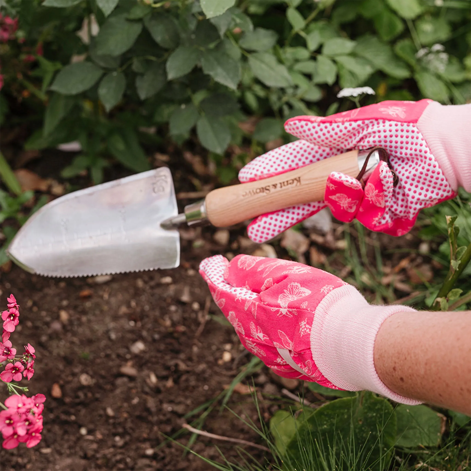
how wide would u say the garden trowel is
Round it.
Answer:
4 inches
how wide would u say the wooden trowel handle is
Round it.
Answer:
1 inch
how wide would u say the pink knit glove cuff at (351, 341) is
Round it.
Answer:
3 inches
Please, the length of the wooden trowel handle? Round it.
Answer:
5 inches
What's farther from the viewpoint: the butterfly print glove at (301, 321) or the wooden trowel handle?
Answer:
the wooden trowel handle
